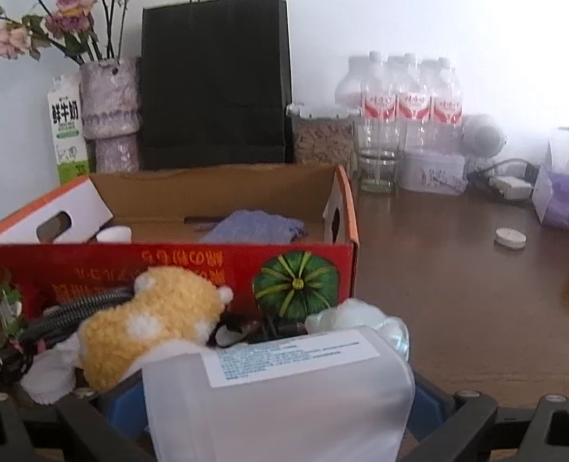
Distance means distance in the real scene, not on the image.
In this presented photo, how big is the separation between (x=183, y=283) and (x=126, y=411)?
147mm

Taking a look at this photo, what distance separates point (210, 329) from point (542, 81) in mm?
781

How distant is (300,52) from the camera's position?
0.705 m

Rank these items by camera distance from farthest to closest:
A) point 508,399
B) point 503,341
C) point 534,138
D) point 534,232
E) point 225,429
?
point 534,138, point 534,232, point 503,341, point 508,399, point 225,429

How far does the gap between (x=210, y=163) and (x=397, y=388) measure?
2.058ft

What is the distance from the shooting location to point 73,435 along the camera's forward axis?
0.066 metres

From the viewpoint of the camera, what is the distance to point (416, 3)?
63.6cm

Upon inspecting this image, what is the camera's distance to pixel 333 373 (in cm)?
10.3

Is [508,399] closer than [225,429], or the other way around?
[225,429]

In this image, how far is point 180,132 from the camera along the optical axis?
67.7cm

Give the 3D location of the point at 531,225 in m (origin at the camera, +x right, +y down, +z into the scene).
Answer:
(0.354, -0.017, 0.499)

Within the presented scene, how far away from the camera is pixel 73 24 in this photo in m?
0.546

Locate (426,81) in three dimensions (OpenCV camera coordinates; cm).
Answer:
(25.7, -27.8, 66.7)

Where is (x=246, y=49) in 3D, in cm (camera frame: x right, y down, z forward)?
(-6.0, -29.9, 61.0)

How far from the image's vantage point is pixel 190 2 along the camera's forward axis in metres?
0.606

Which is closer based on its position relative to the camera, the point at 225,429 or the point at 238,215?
the point at 225,429

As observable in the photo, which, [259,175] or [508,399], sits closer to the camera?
[508,399]

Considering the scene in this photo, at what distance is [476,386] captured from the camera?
228mm

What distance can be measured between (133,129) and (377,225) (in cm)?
48.4

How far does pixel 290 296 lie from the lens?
0.278m

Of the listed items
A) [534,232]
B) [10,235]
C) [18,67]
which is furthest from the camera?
[18,67]

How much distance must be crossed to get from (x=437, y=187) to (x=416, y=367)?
0.434 m

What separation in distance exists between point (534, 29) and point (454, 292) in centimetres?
63.1
